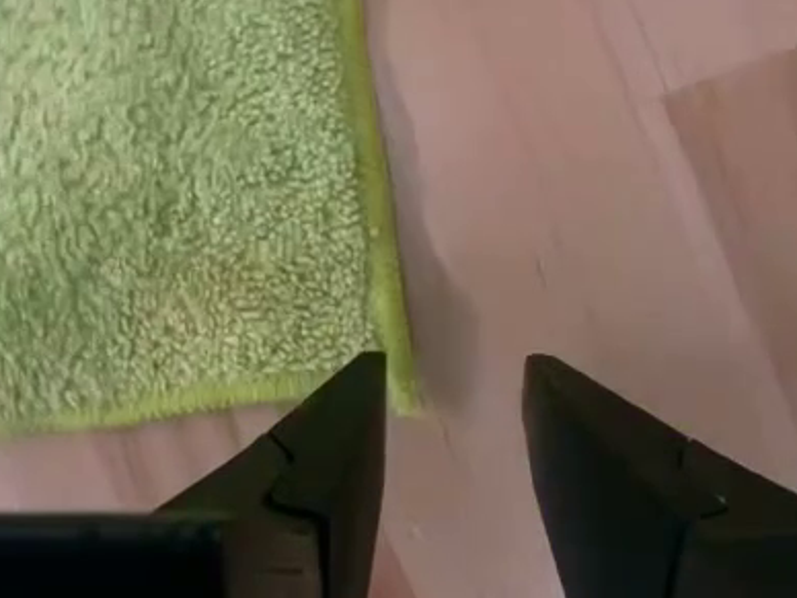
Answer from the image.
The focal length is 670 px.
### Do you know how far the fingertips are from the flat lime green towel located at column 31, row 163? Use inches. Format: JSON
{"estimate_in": 4.0}

